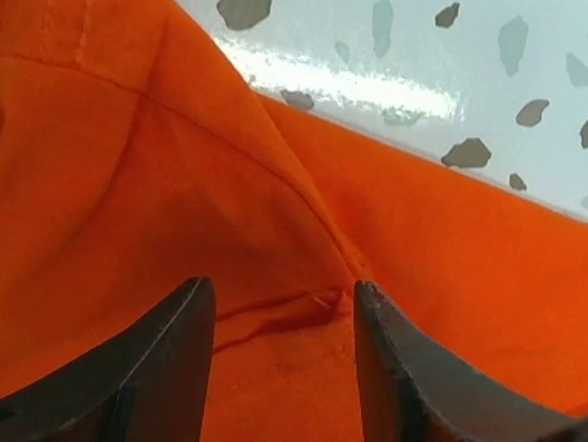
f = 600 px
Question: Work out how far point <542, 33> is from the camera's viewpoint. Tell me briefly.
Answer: Close to 20.5cm.

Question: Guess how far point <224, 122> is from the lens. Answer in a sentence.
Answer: It's 15.7cm away.

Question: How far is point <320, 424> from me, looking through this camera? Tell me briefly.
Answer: Somewhere near 19.4cm.

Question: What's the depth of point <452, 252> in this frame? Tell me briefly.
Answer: Somewhere near 19.8cm.

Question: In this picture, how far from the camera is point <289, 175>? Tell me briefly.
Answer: Roughly 16.2cm from the viewpoint.

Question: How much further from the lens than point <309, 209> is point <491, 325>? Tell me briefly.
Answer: by 4.6cm

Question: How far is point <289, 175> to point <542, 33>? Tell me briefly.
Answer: About 11.2cm apart.

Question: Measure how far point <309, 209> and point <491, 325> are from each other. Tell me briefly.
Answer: Approximately 8.9cm.

